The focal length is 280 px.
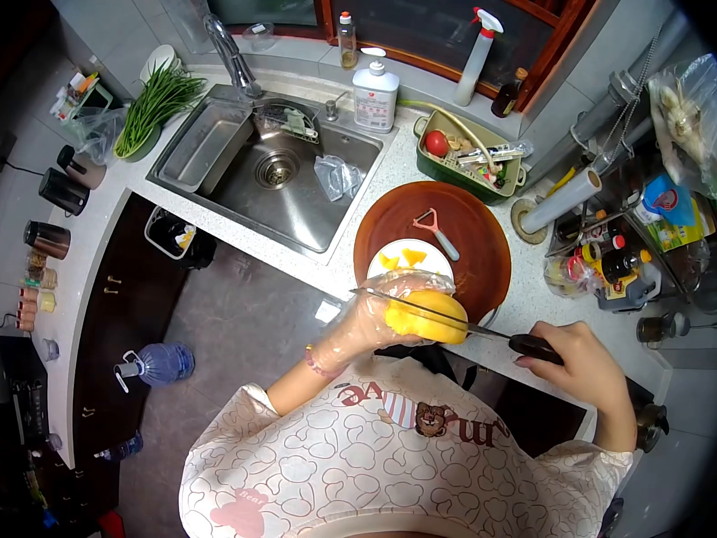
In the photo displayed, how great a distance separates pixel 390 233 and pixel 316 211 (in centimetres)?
37.8

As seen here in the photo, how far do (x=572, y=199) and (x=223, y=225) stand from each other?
0.90m

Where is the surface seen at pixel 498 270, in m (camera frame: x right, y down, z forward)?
(0.355, 0.001, 0.636)

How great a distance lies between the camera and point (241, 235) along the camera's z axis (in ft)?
2.27

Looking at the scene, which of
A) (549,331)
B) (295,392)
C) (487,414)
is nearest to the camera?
(549,331)

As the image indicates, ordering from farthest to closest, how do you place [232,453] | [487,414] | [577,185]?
[577,185] → [487,414] → [232,453]

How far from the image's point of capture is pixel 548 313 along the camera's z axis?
2.148ft

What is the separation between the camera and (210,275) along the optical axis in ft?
4.73

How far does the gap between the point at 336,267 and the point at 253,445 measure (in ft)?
1.64

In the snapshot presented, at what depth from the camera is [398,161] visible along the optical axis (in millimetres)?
733

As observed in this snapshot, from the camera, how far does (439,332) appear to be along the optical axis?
10.53 inches

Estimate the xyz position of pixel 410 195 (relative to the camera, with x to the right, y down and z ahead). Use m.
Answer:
(0.132, -0.187, 0.678)

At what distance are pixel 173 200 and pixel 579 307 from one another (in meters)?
1.32

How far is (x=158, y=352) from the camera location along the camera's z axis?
3.522 ft

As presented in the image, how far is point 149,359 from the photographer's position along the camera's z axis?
3.339 feet

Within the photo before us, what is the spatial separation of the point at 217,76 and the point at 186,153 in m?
0.35

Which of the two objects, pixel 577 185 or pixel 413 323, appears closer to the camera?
pixel 413 323

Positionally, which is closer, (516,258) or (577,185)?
(577,185)

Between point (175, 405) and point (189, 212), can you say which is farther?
point (175, 405)

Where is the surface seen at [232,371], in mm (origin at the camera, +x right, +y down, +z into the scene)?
(-699, 570, 1346)

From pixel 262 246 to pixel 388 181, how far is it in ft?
1.25

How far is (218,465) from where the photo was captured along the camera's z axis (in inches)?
6.45

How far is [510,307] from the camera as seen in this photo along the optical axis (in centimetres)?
66.0
